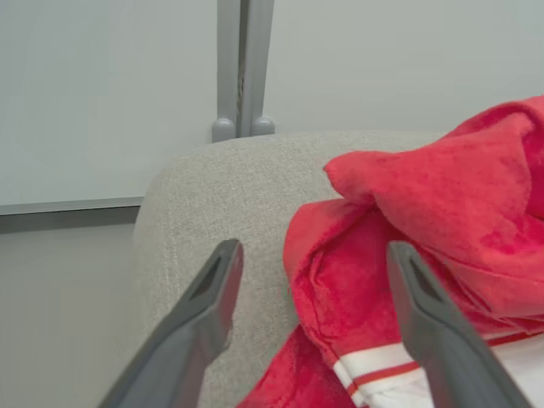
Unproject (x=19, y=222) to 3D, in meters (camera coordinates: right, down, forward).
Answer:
(-0.477, 0.036, 0.727)

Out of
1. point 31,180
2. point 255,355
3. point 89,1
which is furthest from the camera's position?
point 31,180

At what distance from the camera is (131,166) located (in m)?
0.683

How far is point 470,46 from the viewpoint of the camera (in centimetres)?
59.9

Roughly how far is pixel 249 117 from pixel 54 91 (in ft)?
0.984

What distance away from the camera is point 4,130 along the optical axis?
1.941 feet

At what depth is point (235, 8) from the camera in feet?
1.823

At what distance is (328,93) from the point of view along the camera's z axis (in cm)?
66.3

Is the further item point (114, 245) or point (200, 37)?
point (114, 245)

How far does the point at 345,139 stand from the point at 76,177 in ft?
1.650

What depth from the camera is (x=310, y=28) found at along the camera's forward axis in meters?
0.587

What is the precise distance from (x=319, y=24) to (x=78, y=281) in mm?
584

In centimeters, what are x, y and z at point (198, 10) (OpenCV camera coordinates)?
(-10.4, -27.6, 54.4)

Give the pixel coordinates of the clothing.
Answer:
[496,253]

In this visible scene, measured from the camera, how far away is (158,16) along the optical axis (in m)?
0.539

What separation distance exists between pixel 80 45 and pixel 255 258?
460 millimetres

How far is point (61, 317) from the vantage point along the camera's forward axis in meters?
0.596

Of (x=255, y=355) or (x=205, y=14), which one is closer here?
(x=255, y=355)
